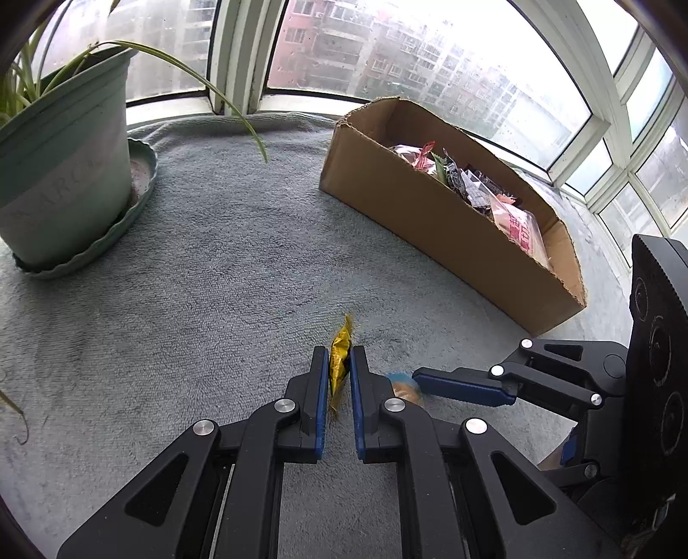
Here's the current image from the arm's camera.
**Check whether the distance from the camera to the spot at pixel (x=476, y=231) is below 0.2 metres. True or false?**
true

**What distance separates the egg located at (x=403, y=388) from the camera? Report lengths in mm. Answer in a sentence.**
From the lens, the egg located at (x=403, y=388) is about 127 millimetres away.

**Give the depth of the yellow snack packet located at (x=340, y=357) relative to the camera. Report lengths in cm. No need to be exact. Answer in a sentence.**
The depth of the yellow snack packet located at (x=340, y=357) is 12 centimetres.

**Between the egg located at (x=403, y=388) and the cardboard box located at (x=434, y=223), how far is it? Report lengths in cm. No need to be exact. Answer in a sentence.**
Measured point to point, the cardboard box located at (x=434, y=223) and the egg located at (x=403, y=388) are 11 centimetres apart.

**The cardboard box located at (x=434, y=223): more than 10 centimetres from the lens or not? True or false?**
true

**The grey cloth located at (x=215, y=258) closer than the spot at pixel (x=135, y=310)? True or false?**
false

